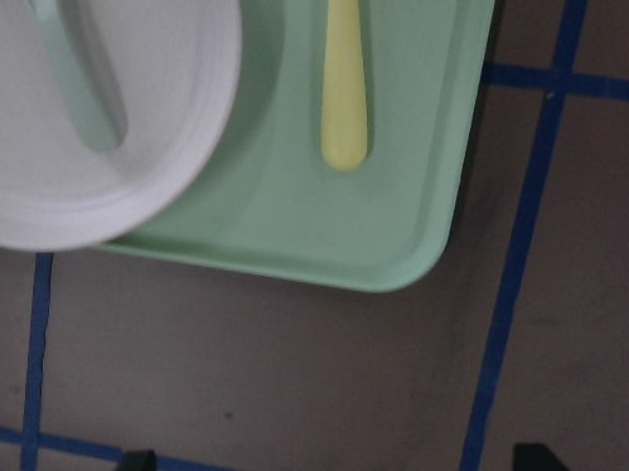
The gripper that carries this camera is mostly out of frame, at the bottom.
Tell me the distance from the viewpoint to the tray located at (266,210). 296 mm
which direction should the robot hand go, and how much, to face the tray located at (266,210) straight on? 24 mm to the left, 64 mm up
